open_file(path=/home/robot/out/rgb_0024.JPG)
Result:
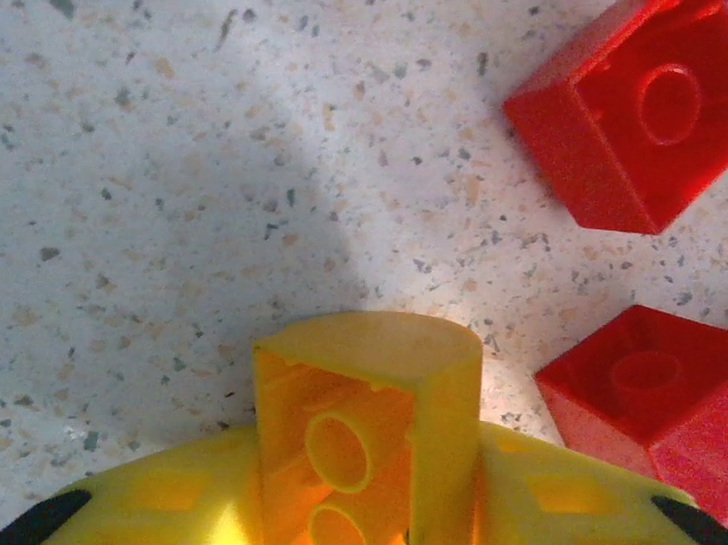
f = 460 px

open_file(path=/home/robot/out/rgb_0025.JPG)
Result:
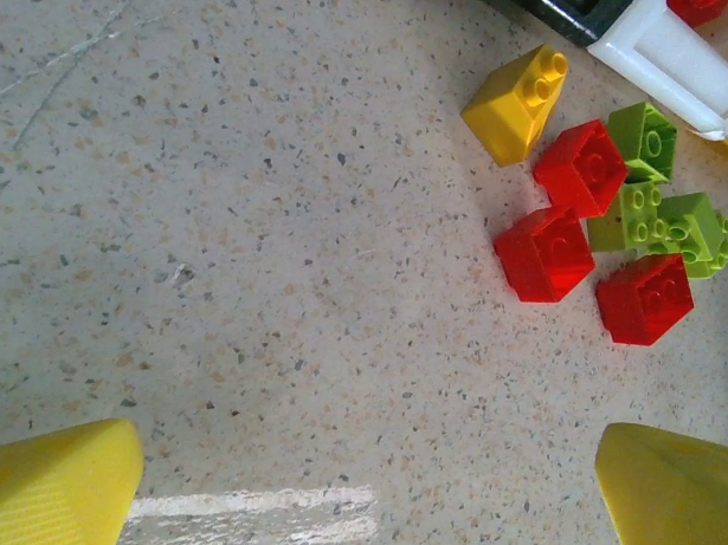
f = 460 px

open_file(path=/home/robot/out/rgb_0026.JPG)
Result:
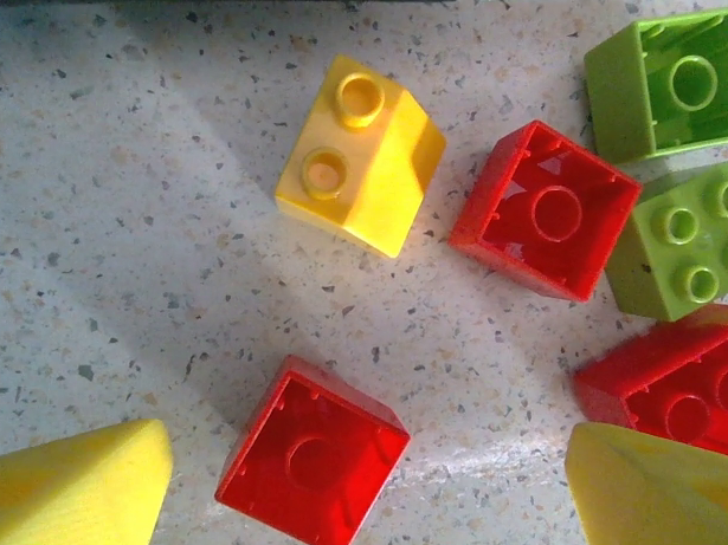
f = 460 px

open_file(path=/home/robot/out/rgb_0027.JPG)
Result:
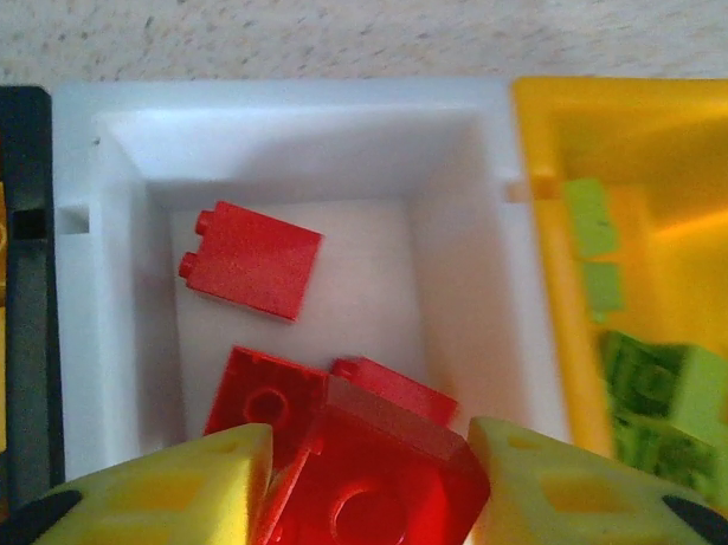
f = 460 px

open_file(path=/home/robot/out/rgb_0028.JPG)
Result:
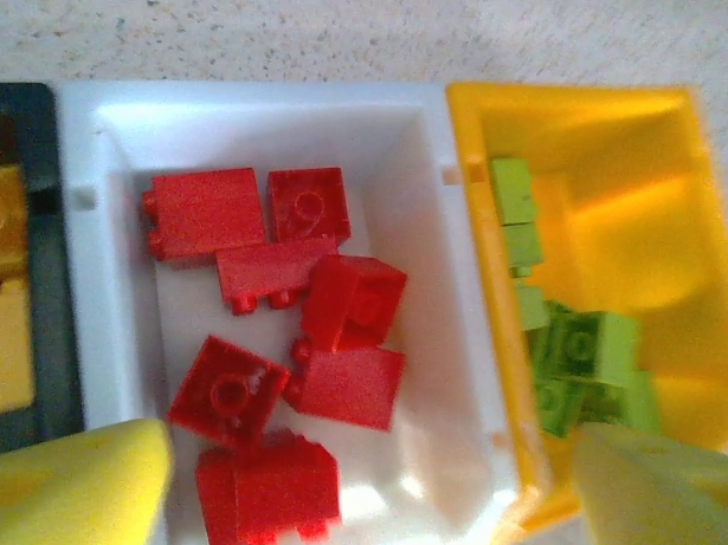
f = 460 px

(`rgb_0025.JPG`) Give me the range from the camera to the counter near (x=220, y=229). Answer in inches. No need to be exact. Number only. 6
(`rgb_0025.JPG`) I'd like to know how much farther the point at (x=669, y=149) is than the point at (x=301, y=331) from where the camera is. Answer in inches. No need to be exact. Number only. 3
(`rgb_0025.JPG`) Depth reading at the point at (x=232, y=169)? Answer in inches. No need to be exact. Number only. 6
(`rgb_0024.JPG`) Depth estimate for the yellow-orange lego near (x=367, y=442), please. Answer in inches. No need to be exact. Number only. 3
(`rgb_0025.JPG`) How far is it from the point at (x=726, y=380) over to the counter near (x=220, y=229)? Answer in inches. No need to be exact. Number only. 14
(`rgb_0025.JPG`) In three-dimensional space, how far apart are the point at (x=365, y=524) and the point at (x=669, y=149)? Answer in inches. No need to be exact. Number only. 9
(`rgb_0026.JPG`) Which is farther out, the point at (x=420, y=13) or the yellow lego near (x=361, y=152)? point at (x=420, y=13)
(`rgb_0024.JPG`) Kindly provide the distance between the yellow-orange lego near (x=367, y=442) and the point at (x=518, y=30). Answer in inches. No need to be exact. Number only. 3
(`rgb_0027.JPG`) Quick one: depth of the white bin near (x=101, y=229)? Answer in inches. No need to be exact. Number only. 4
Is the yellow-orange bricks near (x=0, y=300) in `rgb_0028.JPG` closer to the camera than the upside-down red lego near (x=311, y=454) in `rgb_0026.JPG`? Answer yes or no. no
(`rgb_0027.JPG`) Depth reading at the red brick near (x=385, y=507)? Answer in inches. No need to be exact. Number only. 3
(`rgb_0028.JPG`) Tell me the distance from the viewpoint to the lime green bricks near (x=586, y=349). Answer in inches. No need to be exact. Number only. 8
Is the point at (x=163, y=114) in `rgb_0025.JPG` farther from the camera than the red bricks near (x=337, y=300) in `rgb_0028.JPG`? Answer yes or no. no
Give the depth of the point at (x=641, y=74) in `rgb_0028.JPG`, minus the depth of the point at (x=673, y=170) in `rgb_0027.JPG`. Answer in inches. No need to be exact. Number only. 4
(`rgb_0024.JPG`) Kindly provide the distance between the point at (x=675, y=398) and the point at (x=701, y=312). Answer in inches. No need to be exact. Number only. 2
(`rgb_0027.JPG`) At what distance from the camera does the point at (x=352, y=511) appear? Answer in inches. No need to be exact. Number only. 3
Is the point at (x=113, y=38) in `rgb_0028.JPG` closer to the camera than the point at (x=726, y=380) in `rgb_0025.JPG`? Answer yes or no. yes
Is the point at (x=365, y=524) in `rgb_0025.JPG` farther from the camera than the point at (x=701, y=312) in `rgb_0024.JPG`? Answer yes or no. yes
